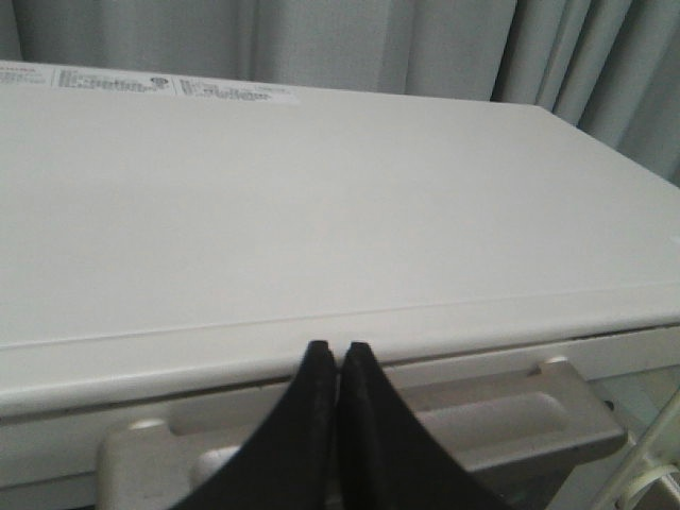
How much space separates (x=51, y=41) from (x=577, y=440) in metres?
0.38

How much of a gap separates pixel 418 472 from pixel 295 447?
0.056 feet

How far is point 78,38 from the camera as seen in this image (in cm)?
35.5

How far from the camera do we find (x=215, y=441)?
116 millimetres

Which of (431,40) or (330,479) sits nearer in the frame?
(330,479)

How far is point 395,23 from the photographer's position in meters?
0.39

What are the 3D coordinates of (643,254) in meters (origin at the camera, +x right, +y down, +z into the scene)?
(0.113, 0.008, 0.198)

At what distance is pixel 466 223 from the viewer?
194 mm

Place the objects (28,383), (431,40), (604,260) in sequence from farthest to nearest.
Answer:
(431,40) → (604,260) → (28,383)

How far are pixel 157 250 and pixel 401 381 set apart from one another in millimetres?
75

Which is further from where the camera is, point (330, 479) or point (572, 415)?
point (572, 415)

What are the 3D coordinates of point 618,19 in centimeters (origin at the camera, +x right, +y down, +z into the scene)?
(25.5, -19.7, 48.6)

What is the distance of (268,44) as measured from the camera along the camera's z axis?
1.274 feet

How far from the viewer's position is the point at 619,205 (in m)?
0.24

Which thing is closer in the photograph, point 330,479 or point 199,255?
point 330,479

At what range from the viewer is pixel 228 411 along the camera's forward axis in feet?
0.40

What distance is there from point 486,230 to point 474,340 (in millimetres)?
61

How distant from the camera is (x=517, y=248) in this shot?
0.607ft

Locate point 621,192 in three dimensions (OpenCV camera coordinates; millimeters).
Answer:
(132, -19, 249)

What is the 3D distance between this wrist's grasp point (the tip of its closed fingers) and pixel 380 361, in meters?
0.02

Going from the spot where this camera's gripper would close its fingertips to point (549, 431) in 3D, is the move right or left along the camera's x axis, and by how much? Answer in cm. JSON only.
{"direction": "right", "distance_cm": 5.5}

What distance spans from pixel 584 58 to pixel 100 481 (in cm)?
52.6

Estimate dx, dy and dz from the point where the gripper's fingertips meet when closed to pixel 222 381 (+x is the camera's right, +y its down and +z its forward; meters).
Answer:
(-0.026, 0.000, 0.000)

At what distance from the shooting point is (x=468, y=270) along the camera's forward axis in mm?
166

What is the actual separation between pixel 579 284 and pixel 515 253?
0.02 m

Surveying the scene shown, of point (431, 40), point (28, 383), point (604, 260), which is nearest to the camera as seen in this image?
point (28, 383)

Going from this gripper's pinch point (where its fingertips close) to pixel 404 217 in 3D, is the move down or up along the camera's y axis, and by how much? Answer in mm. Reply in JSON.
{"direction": "up", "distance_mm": 39}
